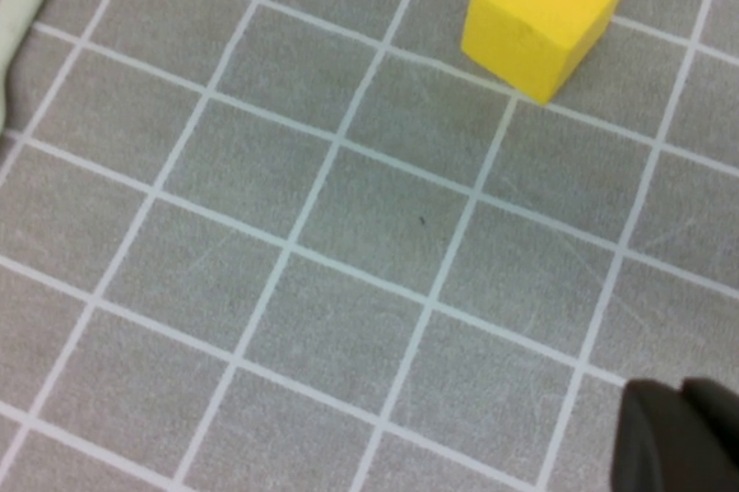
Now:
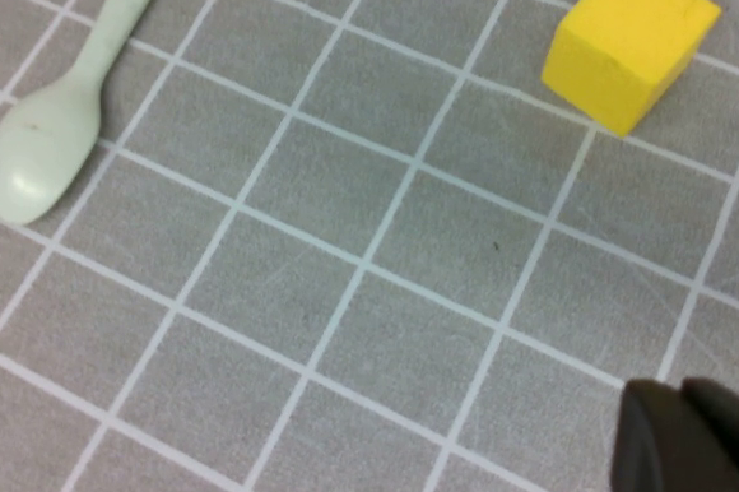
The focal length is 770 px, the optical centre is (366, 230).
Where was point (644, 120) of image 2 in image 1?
[564, 86]
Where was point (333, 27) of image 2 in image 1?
[247, 2]
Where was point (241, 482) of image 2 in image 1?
[171, 476]
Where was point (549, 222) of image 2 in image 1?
[475, 193]
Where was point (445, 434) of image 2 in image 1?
[377, 412]
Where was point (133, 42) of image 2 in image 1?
[37, 26]
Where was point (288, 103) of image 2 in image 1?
[204, 84]
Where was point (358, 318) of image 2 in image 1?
[285, 301]
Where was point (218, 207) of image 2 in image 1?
[134, 194]
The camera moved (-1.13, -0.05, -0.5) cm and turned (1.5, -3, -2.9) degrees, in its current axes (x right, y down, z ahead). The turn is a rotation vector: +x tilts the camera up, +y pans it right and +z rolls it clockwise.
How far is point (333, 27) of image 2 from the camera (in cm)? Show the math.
Match in image 1: (247, 2)
Lens distortion: small
Without the rotation = (247, 2) rotated by (-1.5, 3, 2.9) degrees = (300, 20)
Shift in x = 300 - 333 = -33 px
Pixels from centre = 300 - 366 = -66 px
Depth = (focal length · move right - pixels from centre · move ahead) / shift = (770 · (-1.13) - (-66) · (-0.5)) / (-33) = (-870.1 - 33) / (-33) = -903.1 / (-33) = 27.4 cm
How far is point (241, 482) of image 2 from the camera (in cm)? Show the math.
Match in image 1: (171, 476)
Lens distortion: small
Without the rotation = (171, 476) rotated by (-1.5, 3, 2.9) degrees = (199, 486)
Shift in x = 199 - 241 = -42 px
Pixels from centre = 199 - 366 = -167 px
Depth = (focal length · move right - pixels from centre · move ahead) / shift = (770 · (-1.13) - (-167) · (-0.5)) / (-42) = (-870.1 - 83.5) / (-42) = -953.6 / (-42) = 22.7 cm
